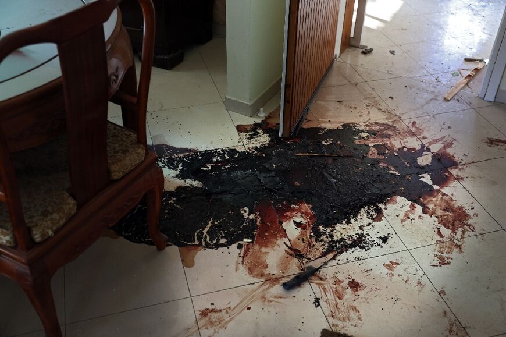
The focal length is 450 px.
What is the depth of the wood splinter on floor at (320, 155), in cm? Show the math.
Endpoints: (295, 154), (352, 156)
Actual size ~ 30.7 cm
Size in the image = sqrt((352 - 295)**2 + (156 - 154)**2) = 57 px
Depth = focal length * actual size / size in the image = 450 * 30.7 / 57 = 242.4 cm
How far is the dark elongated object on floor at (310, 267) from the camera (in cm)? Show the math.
Endpoints: (286, 290), (342, 248)
Actual size ~ 27.4 cm
Size in the image = sqrt((342 - 286)**2 + (290 - 248)**2) = 70 px
Depth = focal length * actual size / size in the image = 450 * 27.4 / 70 = 176.1 cm
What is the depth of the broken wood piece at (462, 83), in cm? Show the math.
Endpoints: (444, 99), (485, 61)
Actual size ~ 37.4 cm
Size in the image = sqrt((485 - 444)**2 + (99 - 61)**2) = 56 px
Depth = focal length * actual size / size in the image = 450 * 37.4 / 56 = 300.5 cm
